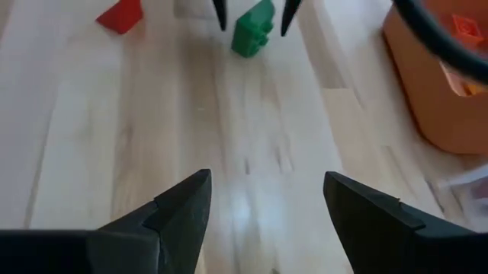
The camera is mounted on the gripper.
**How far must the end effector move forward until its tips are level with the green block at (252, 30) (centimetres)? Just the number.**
13.1

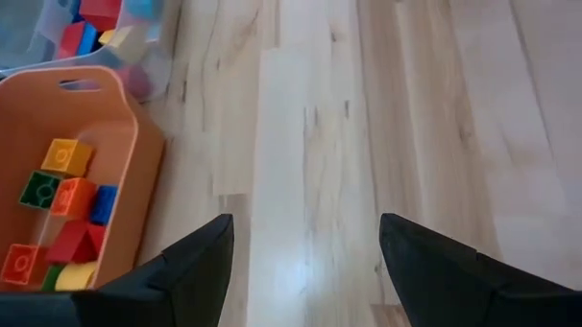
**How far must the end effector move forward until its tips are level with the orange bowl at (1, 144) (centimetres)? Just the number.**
16.9

